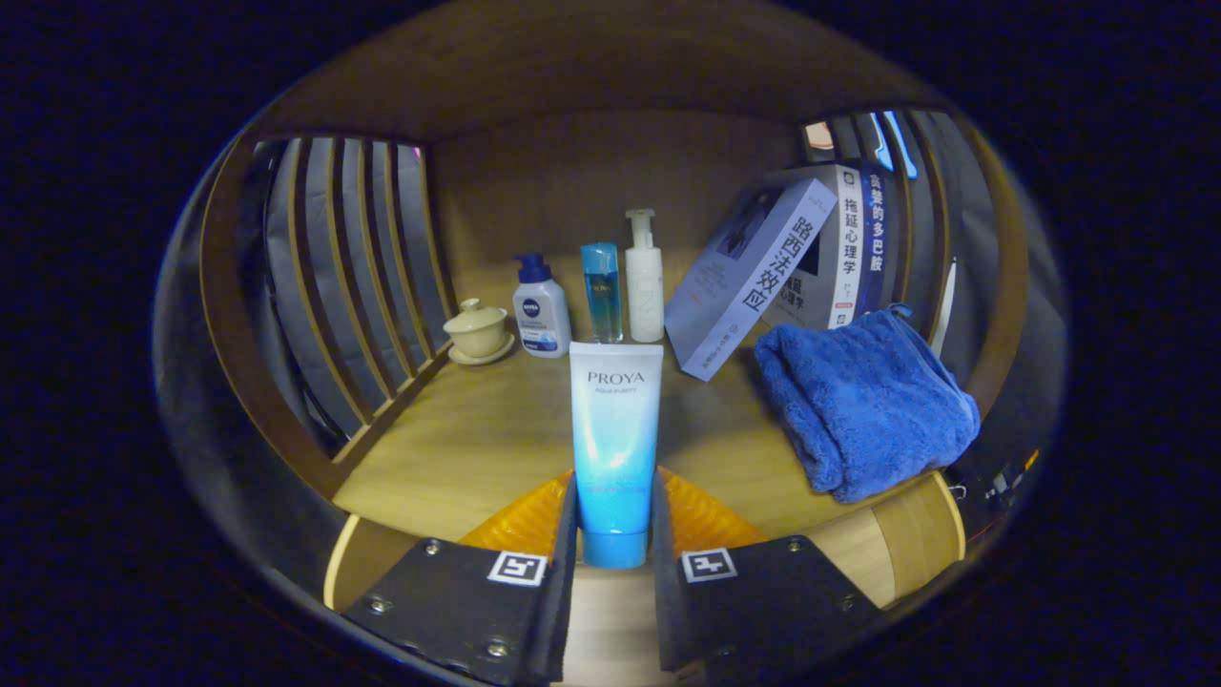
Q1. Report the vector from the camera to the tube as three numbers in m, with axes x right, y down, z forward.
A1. 0.000, 0.006, 0.123

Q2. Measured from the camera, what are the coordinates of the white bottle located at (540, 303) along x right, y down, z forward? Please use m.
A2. -0.082, -0.065, 0.329

